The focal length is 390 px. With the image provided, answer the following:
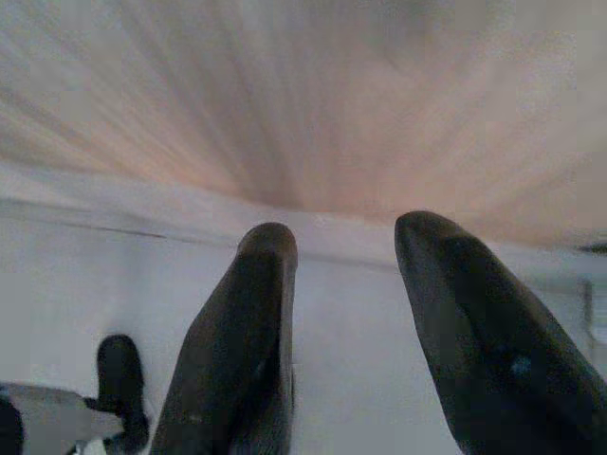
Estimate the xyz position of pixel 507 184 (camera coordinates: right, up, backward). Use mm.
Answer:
(143, 27, -257)

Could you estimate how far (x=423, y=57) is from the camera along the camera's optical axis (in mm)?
141

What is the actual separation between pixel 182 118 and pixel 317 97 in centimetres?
10.2

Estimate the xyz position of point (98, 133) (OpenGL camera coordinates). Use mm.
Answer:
(-159, 72, -299)

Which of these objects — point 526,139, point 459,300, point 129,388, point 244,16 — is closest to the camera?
point 459,300

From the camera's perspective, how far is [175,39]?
164 millimetres

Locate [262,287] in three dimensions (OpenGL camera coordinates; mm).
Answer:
(-7, -11, -66)

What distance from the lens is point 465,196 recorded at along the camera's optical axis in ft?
0.974

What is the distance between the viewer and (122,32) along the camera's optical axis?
0.165m

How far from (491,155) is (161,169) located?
28.7 cm

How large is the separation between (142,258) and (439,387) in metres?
0.671

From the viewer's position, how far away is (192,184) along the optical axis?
39.7cm

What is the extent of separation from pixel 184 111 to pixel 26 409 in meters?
0.345

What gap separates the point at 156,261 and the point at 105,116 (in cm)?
45.0

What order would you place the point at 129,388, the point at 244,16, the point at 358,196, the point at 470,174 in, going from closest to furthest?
the point at 244,16, the point at 470,174, the point at 358,196, the point at 129,388

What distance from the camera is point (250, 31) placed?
15.1 centimetres

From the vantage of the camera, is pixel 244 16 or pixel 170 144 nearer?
pixel 244 16

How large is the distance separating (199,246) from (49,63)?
485mm

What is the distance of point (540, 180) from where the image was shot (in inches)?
9.58

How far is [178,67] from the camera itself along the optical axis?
187 millimetres

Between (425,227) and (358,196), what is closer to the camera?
(425,227)

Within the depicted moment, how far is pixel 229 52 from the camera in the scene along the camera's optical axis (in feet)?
0.551

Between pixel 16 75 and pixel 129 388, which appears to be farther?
pixel 129 388
